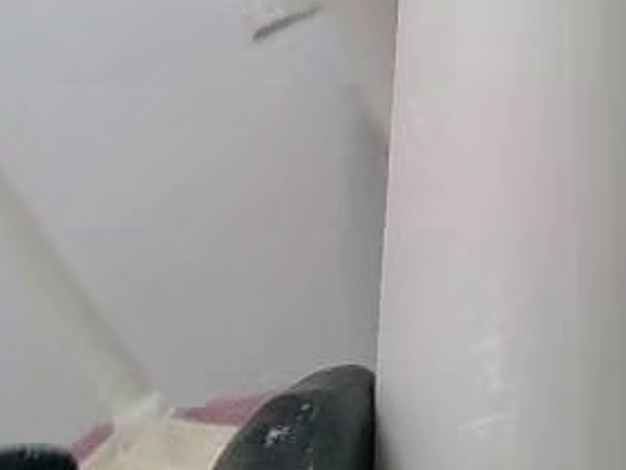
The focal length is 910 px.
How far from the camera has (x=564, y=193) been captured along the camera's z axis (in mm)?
84

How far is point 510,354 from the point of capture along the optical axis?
0.259 feet

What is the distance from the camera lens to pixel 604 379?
7.6 cm

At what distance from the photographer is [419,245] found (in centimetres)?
9.0

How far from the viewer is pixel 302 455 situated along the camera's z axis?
0.240 ft

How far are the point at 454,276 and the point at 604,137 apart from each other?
20 mm

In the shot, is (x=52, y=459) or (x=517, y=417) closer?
(x=517, y=417)

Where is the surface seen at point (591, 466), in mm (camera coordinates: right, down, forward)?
(23, 20, 73)

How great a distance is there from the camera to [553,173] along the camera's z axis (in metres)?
0.084

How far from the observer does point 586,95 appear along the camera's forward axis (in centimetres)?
8.7

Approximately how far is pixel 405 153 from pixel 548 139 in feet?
0.054

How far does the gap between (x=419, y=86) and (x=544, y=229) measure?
24mm

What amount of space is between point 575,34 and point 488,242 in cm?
2.3

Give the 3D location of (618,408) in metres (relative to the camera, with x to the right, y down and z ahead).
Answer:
(0.026, 0.015, 0.075)

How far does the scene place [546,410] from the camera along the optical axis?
76 mm

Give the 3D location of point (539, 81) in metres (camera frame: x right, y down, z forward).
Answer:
(0.022, -0.015, 0.088)

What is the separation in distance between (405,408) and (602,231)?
0.081 ft

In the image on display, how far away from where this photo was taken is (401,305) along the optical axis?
0.090 metres
